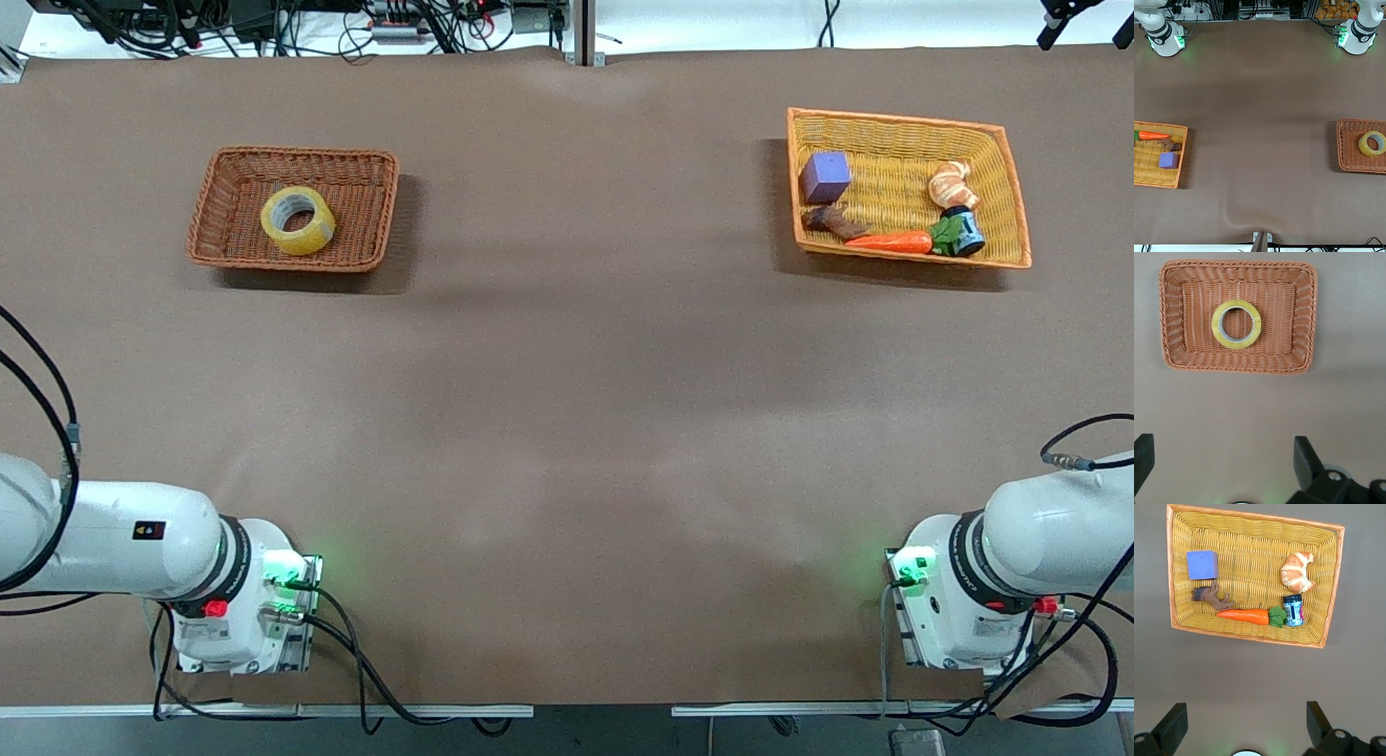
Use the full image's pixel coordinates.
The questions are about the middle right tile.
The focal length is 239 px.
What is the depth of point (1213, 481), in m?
0.680
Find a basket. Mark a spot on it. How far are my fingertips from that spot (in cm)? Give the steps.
Where the fingertips would meet: at (1224, 449), depth ≈ 16.4 cm
Basket: at (1166, 313), depth ≈ 54.3 cm
Ahead = object depth - fingertip depth = 54.3 - 16.4 = 37.9 cm
Right of the fingertips ≈ -15.6 cm
Down from the fingertips ≈ -16.6 cm
Straight-line distance = √(ahead² + right² + down²) = √(37.9² + (-15.6)² + (-16.6)²) = 44.2 cm
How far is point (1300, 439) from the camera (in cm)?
14.4
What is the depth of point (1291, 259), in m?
0.556
